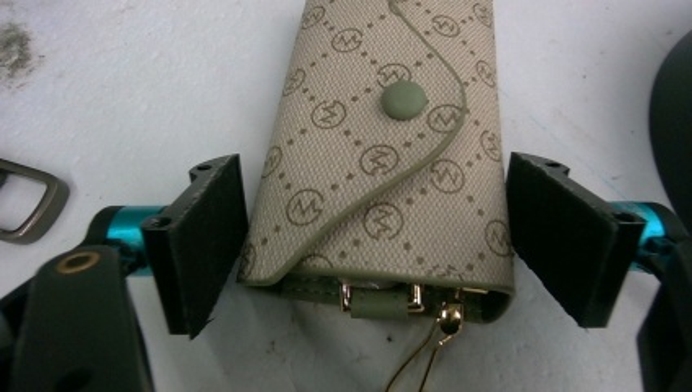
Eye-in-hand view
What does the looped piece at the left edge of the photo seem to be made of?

It seems to be made of dark, greyish metal.

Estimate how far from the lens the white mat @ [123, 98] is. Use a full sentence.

The camera depth at the white mat @ [123, 98] is 4.8 in.

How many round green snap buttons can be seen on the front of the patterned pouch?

Just one

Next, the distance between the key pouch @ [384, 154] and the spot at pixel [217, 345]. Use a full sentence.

The real-world distance between the key pouch @ [384, 154] and the spot at pixel [217, 345] is approximately 2.5 in.

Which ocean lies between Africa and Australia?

The Indian Ocean

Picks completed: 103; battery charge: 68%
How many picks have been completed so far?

103 picks have been completed so far.

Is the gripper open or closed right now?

Open, with its jaws apart

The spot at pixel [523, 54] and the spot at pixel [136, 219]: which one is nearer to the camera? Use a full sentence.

Between the spot at pixel [523, 54] and the spot at pixel [136, 219], the one closer to the camera is the spot at pixel [136, 219].

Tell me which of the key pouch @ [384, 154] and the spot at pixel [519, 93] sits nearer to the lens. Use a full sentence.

Looking at the key pouch @ [384, 154] and the spot at pixel [519, 93], what sits nearer the lens is the key pouch @ [384, 154].

